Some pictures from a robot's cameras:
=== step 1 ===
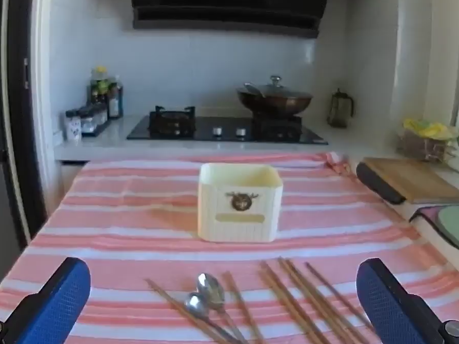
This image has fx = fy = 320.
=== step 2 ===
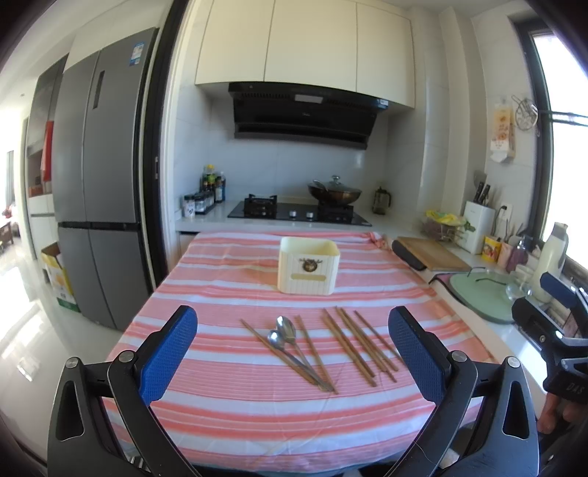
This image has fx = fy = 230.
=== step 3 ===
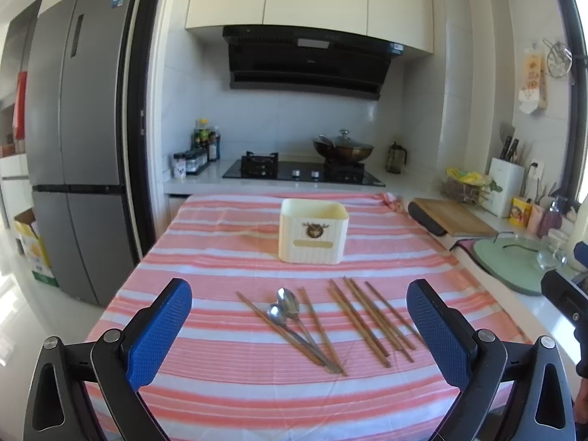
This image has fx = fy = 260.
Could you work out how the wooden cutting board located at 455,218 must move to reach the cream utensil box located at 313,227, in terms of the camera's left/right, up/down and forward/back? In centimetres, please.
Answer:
50.9 cm to the left, 0.8 cm down, 18.1 cm back
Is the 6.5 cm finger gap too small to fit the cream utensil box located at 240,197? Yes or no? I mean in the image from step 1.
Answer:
yes
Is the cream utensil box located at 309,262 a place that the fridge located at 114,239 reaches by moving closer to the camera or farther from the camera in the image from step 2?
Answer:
closer
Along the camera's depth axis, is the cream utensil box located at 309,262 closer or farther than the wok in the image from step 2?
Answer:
closer
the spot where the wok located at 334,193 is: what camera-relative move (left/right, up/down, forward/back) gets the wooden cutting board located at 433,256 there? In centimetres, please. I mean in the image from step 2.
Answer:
32.8 cm to the left, 31.3 cm up, 40.2 cm forward
